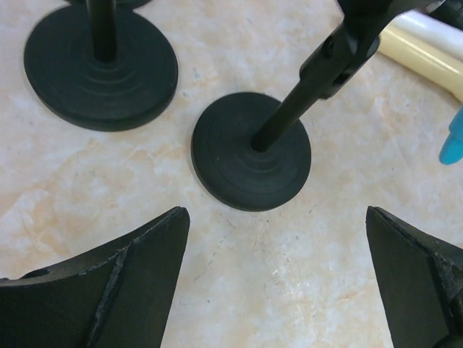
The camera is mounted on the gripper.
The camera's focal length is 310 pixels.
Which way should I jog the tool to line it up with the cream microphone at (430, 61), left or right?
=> Hmm, right.
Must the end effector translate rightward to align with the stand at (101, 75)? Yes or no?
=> No
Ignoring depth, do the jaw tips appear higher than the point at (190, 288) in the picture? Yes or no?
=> Yes.
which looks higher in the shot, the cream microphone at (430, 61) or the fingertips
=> In the shot, the cream microphone at (430, 61) appears higher than the fingertips.
